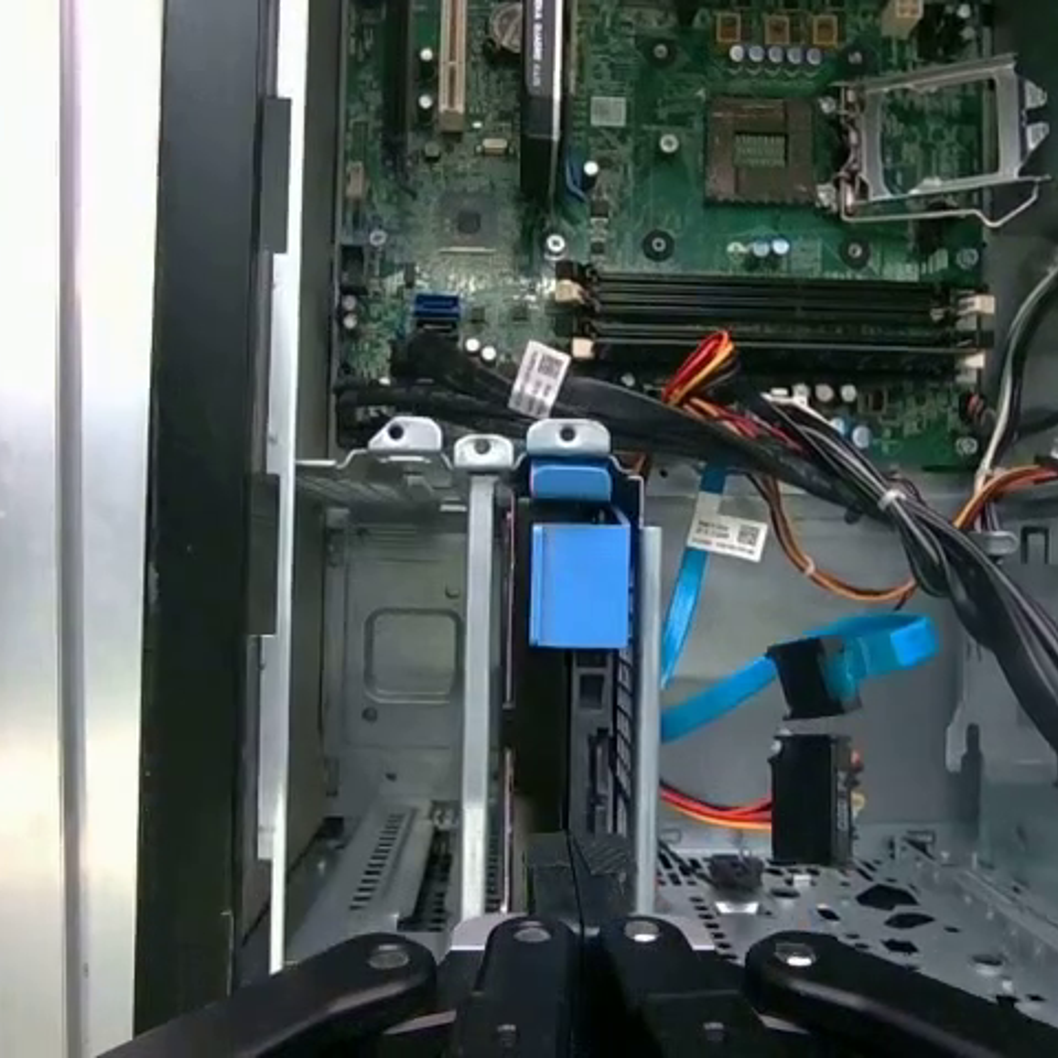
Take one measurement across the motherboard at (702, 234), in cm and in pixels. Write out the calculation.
True size ≈ 24.2 cm
Edges: (340, 234), (981, 234)
Size in the image = 981 − 340 = 641 px
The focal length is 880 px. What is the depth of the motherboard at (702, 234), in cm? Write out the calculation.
Distance from the camera = focal length × true size ÷ size in the image = 880 × 24.2 ÷ 641 = 33.2 cm
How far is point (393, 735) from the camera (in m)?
0.336
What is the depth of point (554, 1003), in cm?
9.4
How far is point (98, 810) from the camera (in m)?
0.339
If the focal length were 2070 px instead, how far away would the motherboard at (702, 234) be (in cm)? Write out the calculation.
Distance from the camera = focal length × true size ÷ size in the image = 2070 × 24.2 ÷ 641 = 78.1 cm
